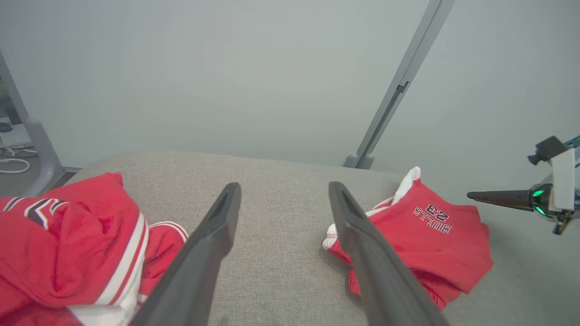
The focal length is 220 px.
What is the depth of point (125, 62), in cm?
49.5
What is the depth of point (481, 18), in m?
0.547
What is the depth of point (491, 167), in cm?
92.3
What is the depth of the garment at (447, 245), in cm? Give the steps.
Real size ~ 17.7 cm
Edges: (401, 185), (476, 283)
Apparent size = sqrt((476 - 401)**2 + (283 - 185)**2) = 123 px
Distance = focal length * real size / apparent size = 220 * 17.7 / 123 = 31.7 cm
